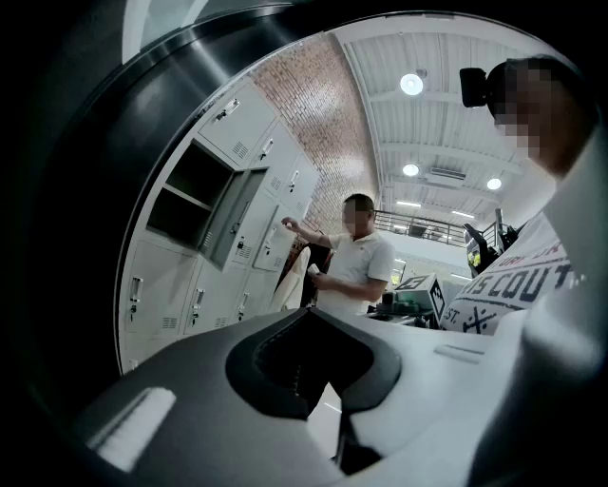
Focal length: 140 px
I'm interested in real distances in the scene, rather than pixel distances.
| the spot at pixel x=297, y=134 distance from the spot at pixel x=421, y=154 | 5.20 meters |
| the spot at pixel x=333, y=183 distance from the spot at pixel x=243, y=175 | 2.12 meters |
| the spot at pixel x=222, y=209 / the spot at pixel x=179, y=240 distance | 0.28 meters |
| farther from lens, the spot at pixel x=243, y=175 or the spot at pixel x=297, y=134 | the spot at pixel x=297, y=134 |
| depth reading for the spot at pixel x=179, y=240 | 0.56 meters |
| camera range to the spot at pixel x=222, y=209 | 0.57 meters |
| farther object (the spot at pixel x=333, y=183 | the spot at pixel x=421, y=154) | the spot at pixel x=421, y=154 |
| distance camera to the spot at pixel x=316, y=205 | 2.12 meters |
